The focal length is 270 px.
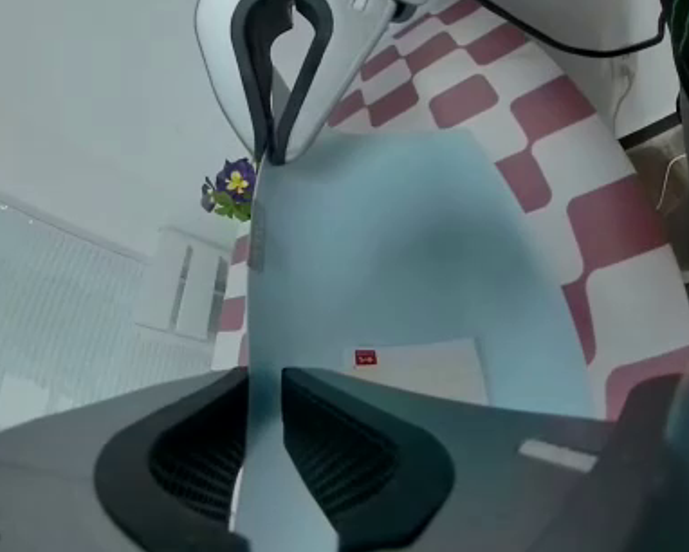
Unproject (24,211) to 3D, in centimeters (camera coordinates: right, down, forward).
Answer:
(-85.6, -15.0, 39.9)

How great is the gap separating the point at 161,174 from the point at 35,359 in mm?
663

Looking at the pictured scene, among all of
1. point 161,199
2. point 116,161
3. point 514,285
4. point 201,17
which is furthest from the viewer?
point 161,199

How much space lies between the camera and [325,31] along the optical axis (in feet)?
0.325

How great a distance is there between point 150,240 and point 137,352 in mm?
358

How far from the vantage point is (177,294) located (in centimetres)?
73.8

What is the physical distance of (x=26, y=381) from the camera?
1.209 ft

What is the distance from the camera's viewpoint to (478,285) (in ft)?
0.754

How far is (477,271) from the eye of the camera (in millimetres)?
235

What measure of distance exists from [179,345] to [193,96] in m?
0.713

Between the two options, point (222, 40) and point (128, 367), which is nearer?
point (222, 40)

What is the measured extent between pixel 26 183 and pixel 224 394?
92.4cm

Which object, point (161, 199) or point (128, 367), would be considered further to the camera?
point (161, 199)

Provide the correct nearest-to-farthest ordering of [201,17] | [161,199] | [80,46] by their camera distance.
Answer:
[201,17] < [80,46] < [161,199]

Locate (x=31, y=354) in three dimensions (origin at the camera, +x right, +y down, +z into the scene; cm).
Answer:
(-75.3, 24.1, 39.3)

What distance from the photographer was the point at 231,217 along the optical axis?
383 millimetres

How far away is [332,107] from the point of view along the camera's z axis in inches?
4.76

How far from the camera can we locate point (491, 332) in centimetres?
20.7

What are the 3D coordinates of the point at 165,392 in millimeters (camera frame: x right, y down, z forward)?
(-57, 42, 76)

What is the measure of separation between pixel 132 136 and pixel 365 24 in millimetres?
774

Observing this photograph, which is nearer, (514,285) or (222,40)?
(222,40)

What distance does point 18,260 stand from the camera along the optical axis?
387 mm

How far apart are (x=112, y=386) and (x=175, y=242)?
492 mm
